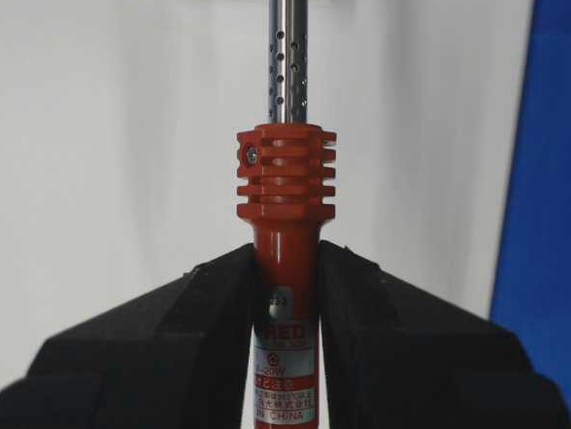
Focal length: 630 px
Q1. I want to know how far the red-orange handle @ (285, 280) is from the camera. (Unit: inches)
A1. 5.8 in.

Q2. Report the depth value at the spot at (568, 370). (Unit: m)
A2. 0.311 m.

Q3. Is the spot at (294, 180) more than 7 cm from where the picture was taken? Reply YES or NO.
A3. YES.

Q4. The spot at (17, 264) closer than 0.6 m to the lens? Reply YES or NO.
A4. YES.

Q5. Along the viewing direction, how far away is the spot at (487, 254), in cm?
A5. 28.0 cm.

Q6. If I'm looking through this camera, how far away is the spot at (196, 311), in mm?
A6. 96 mm.

